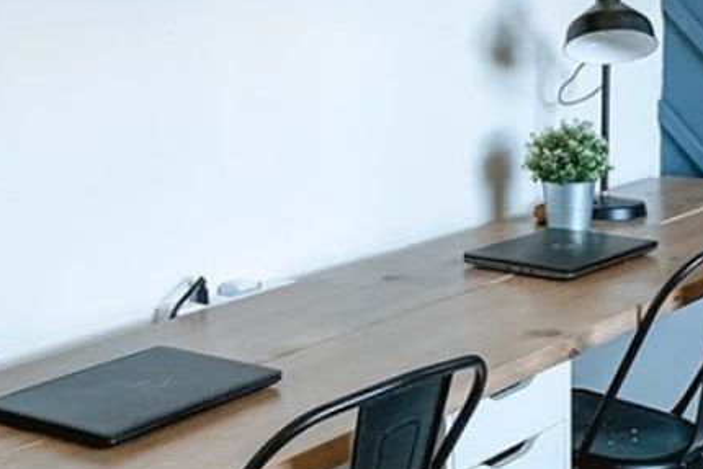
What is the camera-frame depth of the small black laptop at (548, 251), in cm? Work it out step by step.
Opposite edges: (465, 252), (644, 256)
Real span parallel to the image plane: about 33.4 cm
Span in pixels = sqrt((644 - 465)^2 + (256 - 252)^2) = 179 px
Focal length: about 1470 px
Depth = focal length * real span / span in pixels = 1470 * 33.4 / 179 = 274.3 cm
